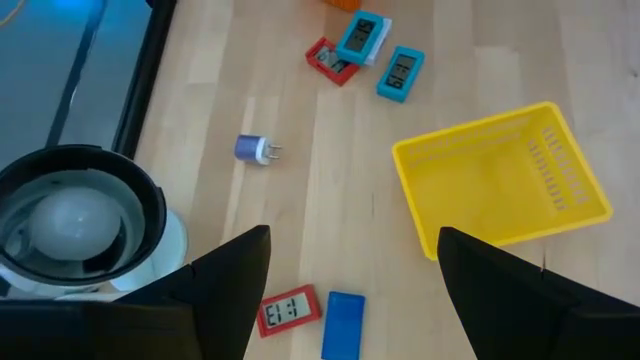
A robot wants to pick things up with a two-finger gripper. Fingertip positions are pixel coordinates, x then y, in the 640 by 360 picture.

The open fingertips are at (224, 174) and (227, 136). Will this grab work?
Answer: No

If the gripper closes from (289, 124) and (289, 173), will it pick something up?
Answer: No

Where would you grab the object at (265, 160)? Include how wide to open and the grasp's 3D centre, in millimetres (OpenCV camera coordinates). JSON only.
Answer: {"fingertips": [[253, 173], [259, 133]], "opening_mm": 52, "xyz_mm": [-80, -36, 387]}

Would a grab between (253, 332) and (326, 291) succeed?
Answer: Yes

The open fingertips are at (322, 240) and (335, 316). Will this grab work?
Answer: No

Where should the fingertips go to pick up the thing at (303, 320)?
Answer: [[281, 283], [297, 338]]

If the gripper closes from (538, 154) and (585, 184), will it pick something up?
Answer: No

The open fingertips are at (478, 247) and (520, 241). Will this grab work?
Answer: No

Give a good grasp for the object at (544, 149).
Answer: [[454, 123], [464, 158]]

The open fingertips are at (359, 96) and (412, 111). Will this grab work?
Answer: No

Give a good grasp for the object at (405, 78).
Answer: [[378, 69], [423, 84]]

